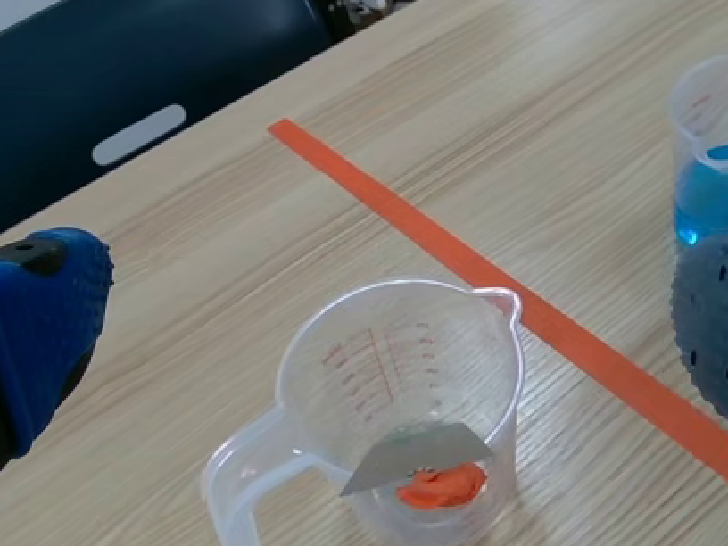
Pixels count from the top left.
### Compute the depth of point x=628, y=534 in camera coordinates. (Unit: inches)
Approximately 11.4 in

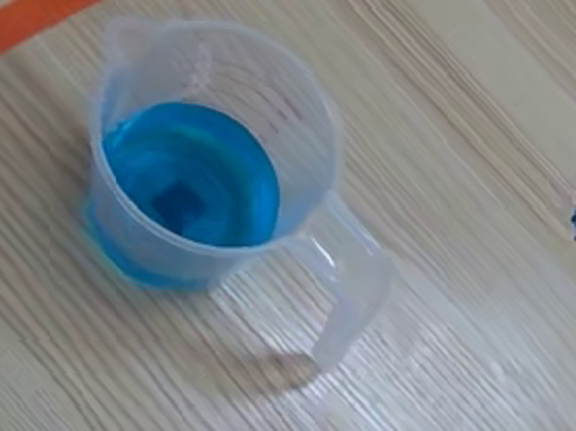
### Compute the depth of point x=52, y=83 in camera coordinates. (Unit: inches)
Approximately 14.6 in

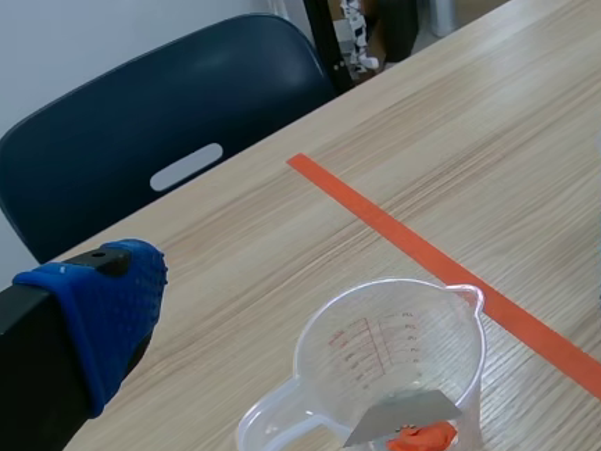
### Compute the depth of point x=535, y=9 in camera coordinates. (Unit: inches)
Approximately 27.1 in

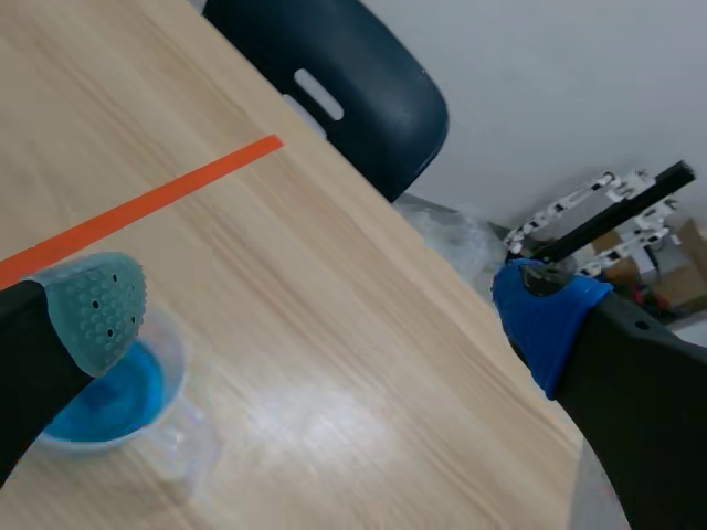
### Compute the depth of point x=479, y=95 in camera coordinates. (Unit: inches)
Approximately 51.8 in

